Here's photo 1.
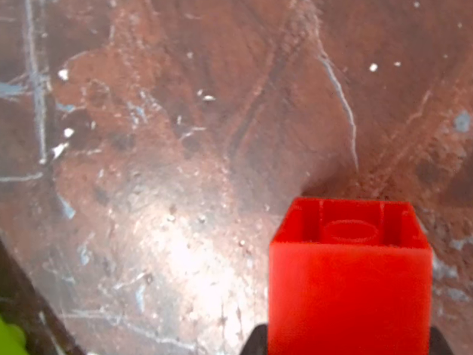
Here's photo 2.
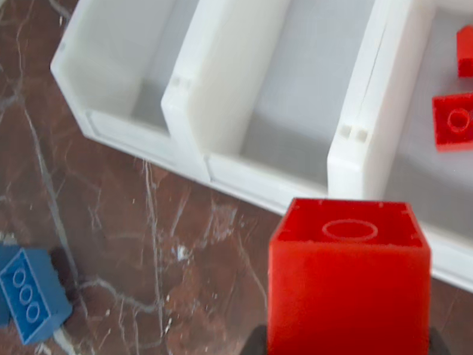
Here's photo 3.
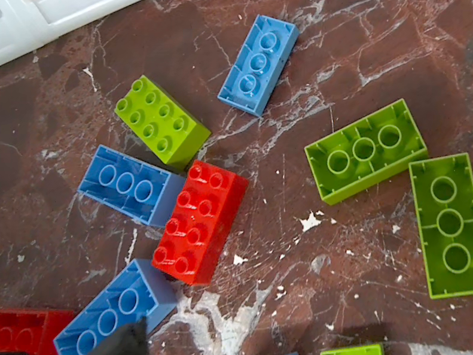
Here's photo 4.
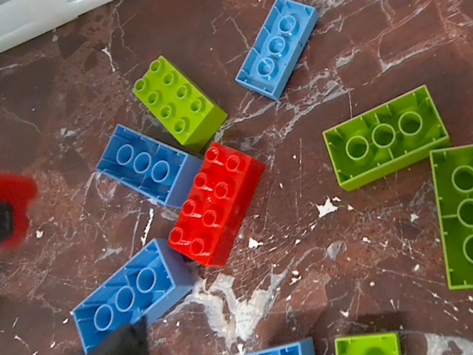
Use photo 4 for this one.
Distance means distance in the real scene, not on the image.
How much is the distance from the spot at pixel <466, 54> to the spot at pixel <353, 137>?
8.7 centimeters.
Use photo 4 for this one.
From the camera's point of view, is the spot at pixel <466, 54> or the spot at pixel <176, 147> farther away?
The spot at pixel <176, 147>.
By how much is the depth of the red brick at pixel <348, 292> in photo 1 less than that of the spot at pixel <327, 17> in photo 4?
18.8 centimeters.
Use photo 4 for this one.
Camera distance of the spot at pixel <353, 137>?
21.9 centimeters.
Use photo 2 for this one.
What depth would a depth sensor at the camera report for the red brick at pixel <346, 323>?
8.0 centimeters.
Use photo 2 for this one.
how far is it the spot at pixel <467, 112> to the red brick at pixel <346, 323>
19.7 centimeters.
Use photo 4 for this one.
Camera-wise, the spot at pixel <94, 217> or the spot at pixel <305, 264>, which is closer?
The spot at pixel <305, 264>.
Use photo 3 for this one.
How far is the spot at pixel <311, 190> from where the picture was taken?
25.3 centimeters.
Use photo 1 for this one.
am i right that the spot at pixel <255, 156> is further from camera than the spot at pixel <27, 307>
Nope.
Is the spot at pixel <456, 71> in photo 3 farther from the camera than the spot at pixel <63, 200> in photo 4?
Nope.
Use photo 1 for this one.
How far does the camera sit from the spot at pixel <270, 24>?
10.6 centimeters.
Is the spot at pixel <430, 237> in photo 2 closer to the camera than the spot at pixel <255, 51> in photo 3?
Yep.
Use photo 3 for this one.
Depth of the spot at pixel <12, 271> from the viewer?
35.1 centimeters.
